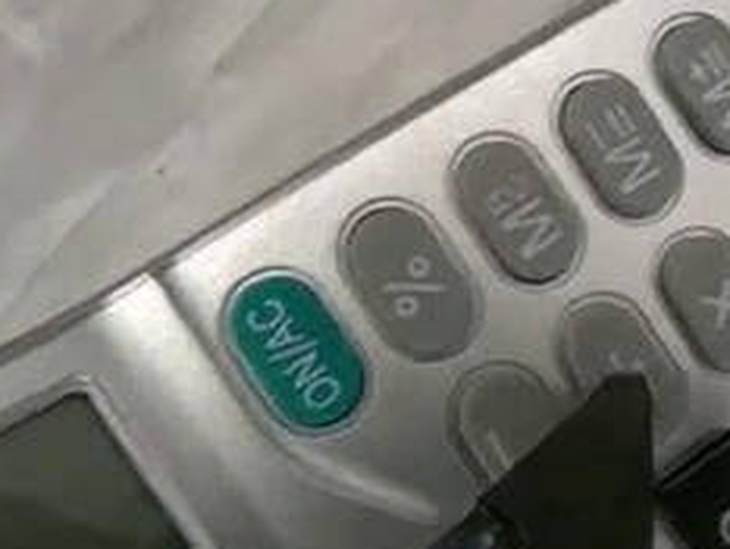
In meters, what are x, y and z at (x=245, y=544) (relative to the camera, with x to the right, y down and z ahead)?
(-0.012, 0.028, 0.113)

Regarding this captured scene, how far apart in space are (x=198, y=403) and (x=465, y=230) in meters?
0.034

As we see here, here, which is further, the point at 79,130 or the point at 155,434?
the point at 79,130

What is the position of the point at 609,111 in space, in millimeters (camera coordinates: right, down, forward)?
(28, -19, 115)

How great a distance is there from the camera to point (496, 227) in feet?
0.376

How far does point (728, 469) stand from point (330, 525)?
0.147 feet

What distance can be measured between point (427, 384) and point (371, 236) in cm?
1.7

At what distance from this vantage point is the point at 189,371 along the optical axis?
115 millimetres

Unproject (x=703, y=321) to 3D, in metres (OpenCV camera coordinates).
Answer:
(0.039, 0.006, 0.113)

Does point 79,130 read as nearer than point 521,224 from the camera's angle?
No

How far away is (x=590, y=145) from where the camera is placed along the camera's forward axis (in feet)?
0.376

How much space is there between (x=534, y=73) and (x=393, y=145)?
18mm

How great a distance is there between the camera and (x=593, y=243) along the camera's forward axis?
0.375 ft

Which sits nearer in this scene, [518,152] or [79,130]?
[518,152]

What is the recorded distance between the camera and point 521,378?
4.45 inches

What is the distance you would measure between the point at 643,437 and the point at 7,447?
6.4cm

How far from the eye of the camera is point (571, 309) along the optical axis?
0.371ft

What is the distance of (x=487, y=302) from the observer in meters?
0.114

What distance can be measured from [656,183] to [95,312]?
63 mm

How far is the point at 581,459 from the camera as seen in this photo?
80 mm

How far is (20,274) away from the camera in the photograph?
0.475ft
